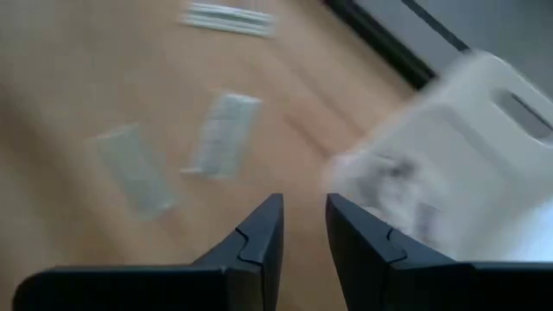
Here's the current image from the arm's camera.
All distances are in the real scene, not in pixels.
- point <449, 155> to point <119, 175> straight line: 30.9 cm
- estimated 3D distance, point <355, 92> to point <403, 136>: 6.7 cm
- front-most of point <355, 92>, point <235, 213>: point <235, 213>
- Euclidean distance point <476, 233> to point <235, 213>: 21.7 cm
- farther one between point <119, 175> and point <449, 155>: point <449, 155>
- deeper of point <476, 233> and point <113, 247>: point <476, 233>
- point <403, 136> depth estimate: 27.9 cm
